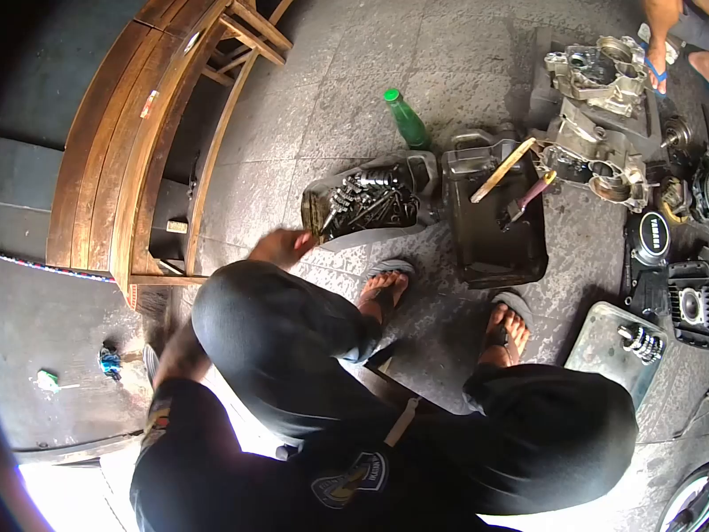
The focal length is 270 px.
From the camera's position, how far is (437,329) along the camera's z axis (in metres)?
0.57

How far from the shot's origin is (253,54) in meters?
0.73

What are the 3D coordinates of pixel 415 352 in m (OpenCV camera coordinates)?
(0.137, 0.200, 0.597)

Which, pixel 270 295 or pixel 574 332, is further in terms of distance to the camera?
pixel 574 332

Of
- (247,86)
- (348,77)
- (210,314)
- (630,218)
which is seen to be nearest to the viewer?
(210,314)

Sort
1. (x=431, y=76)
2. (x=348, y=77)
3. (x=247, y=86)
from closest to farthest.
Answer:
1. (x=431, y=76)
2. (x=348, y=77)
3. (x=247, y=86)

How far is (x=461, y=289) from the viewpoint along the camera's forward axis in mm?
551

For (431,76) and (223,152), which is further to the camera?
(223,152)

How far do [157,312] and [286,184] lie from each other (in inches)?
35.76

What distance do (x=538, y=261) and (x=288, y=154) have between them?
0.75 meters

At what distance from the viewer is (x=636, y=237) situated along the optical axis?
13.45 inches

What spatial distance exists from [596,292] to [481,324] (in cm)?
27.8

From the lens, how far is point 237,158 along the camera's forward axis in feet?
2.96

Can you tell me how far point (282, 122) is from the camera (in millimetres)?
815

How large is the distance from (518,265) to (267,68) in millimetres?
1167

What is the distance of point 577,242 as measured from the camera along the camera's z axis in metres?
0.43

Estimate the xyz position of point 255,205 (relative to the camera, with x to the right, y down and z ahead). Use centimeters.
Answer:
(-32.8, -19.5, 84.2)

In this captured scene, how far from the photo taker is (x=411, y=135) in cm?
51.5

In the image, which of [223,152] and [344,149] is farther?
[223,152]

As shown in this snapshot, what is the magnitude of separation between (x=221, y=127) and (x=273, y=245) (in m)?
0.63

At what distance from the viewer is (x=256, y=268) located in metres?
0.24

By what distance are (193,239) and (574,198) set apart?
3.399 ft

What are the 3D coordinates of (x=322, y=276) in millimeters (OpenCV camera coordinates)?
(-82, 27, 709)
